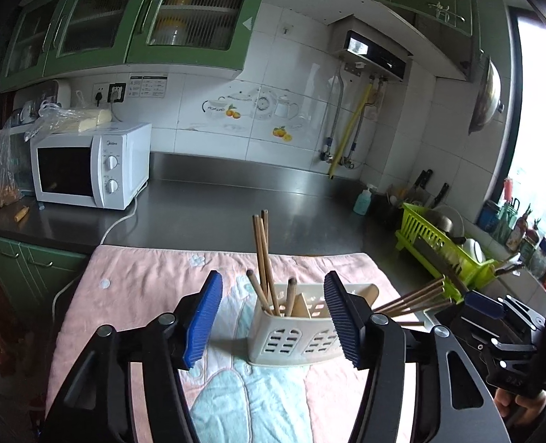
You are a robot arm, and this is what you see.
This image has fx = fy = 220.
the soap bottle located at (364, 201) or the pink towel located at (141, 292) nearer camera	the pink towel
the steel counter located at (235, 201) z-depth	859 mm
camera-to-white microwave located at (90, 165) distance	478 mm
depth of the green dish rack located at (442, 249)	611 mm
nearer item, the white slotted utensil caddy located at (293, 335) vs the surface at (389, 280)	the white slotted utensil caddy located at (293, 335)
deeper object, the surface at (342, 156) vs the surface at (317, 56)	the surface at (342, 156)
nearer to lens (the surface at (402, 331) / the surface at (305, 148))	the surface at (402, 331)
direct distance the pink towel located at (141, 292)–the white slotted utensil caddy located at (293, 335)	303 mm
